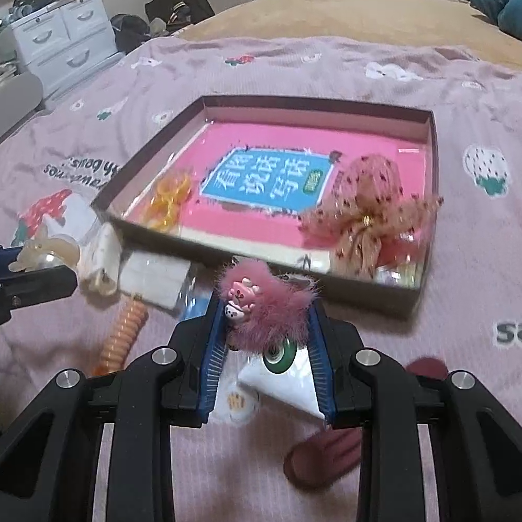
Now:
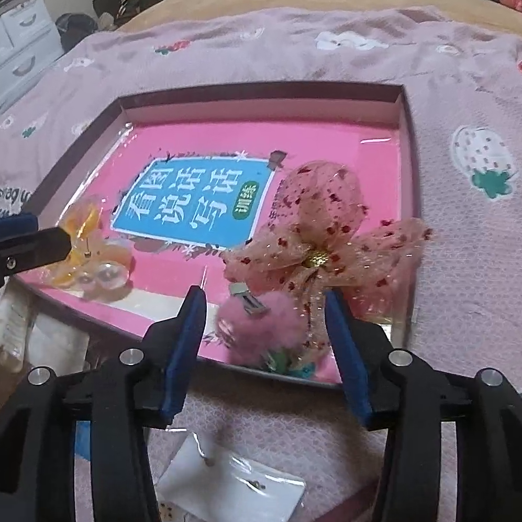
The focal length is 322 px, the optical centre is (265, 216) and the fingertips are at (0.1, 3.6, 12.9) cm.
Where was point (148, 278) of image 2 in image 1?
[236, 229]
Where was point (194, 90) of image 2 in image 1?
[266, 98]
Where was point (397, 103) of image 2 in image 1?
[426, 124]
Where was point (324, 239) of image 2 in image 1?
[374, 205]
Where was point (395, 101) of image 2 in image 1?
[425, 122]
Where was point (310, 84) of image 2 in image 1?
[360, 104]
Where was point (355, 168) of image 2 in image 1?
[395, 162]
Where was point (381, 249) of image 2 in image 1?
[412, 211]
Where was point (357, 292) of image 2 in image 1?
[394, 239]
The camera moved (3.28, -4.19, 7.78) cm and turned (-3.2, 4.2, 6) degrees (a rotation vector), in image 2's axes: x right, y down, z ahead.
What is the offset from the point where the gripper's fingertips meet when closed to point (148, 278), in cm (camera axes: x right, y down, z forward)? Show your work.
Same point in image 1: (236, 229)
Lens distortion: too large to triangulate
Depth by eye ~ 20.3 cm
Right of the camera ~ -7.8 cm
Down from the camera ~ 4.2 cm
From the fingertips = (right, down, depth) - fingertips = (-7.8, 4.2, 20.3) - (0.1, 3.6, 12.9) = (-7.9, 0.6, 7.4) cm
Is that point where the fingertips would close? no
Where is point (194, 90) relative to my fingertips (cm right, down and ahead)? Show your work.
Same point in image 1: (266, 98)
Lens distortion: too large to triangulate
Depth by eye ~ 29.5 cm
Right of the camera ~ -7.0 cm
Down from the camera ~ -12.4 cm
From the fingertips = (right, down, depth) - fingertips = (-7.0, -12.4, 29.5) - (0.1, 3.6, 12.9) = (-7.1, -16.0, 16.6) cm
Is that point where the fingertips would close? no
